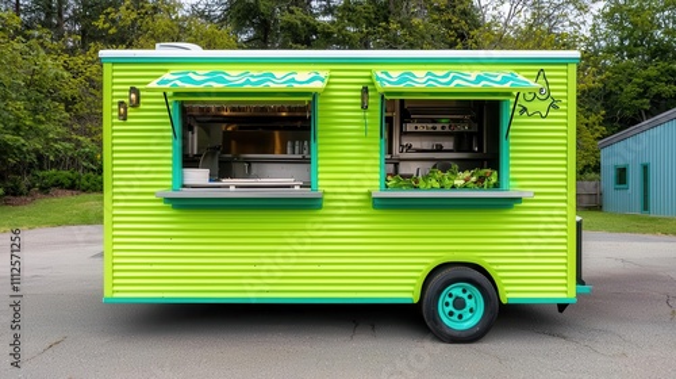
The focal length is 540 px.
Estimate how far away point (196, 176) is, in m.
5.30
